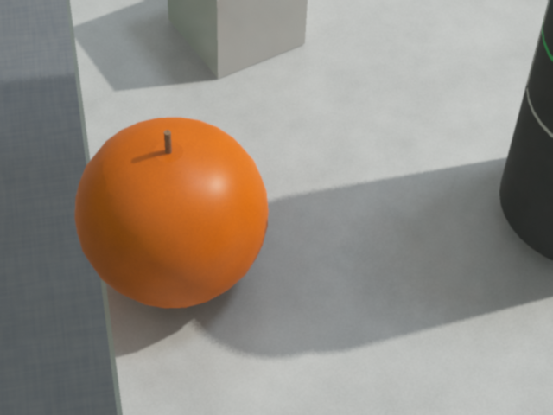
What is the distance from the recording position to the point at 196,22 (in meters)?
0.548

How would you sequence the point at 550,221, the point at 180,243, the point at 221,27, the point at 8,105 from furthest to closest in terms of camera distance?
the point at 8,105 > the point at 221,27 > the point at 550,221 > the point at 180,243

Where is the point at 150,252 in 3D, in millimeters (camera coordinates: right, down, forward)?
(-45, 16, 423)

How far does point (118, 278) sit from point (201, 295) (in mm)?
31

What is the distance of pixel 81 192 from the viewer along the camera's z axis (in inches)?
17.33

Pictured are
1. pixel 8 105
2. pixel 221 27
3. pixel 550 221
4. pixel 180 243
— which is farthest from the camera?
pixel 8 105

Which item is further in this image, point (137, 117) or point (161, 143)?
point (137, 117)

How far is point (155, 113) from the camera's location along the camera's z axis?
538 mm

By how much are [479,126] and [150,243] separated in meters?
0.187

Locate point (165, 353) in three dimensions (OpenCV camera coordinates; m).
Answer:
(-0.043, 0.056, 0.455)

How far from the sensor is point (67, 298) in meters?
1.211

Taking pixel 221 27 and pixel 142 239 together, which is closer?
pixel 142 239

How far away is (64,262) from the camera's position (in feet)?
4.070

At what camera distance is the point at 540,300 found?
47.6 cm

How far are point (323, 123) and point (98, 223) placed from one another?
145 mm

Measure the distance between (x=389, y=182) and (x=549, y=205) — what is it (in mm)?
79

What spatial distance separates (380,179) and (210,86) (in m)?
0.095

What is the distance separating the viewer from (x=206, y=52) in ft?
1.810

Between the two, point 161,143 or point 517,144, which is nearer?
point 161,143

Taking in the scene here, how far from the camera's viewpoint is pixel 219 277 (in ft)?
1.430

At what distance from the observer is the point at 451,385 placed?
44.9 cm

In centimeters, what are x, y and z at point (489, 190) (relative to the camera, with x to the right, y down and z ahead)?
(9.3, -0.7, 51.4)

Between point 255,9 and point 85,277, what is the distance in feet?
2.423
